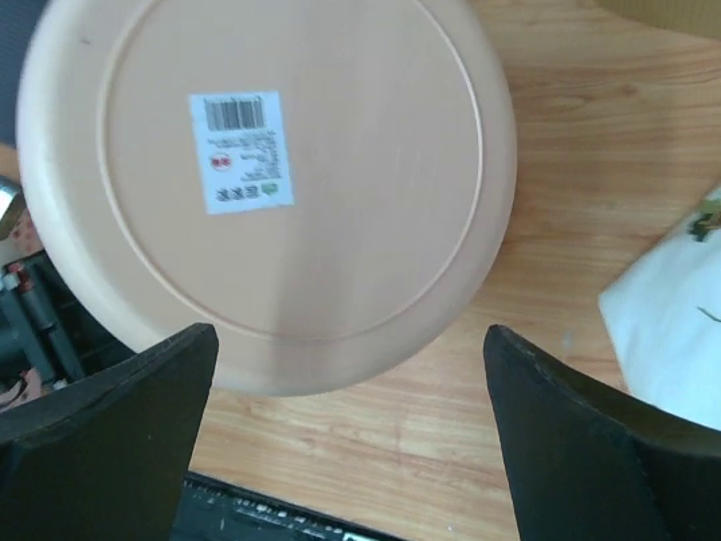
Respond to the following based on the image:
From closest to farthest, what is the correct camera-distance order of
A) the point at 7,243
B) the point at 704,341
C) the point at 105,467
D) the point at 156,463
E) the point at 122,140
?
the point at 105,467
the point at 156,463
the point at 122,140
the point at 704,341
the point at 7,243

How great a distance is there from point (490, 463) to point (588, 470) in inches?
13.83

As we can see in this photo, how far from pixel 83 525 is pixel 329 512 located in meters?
0.415

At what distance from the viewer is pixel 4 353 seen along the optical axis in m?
0.359

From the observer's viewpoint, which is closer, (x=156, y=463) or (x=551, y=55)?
(x=156, y=463)

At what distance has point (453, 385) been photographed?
42.3 cm

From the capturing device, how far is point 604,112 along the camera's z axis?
391mm

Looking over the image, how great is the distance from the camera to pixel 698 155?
1.183 ft

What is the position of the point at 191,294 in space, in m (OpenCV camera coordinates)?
(-0.061, 0.009, 0.189)

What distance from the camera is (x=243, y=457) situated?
506mm

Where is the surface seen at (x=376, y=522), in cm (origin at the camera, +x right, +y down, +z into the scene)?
(1.4, 21.4, 44.0)

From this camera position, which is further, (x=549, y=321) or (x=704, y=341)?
(x=549, y=321)

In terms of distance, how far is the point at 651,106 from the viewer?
0.377 m

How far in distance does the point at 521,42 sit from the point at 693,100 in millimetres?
138

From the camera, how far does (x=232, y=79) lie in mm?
192

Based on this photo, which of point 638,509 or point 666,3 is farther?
point 666,3

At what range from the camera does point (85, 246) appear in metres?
0.179

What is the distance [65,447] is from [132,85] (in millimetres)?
143

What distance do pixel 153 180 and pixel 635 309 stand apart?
30.8 centimetres

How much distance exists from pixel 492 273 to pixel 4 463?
1.256 ft

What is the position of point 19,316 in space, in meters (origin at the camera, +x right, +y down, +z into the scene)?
(-0.227, 0.030, 0.349)

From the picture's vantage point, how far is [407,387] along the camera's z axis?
43.9 centimetres

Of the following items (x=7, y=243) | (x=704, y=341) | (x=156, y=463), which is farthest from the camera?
(x=7, y=243)
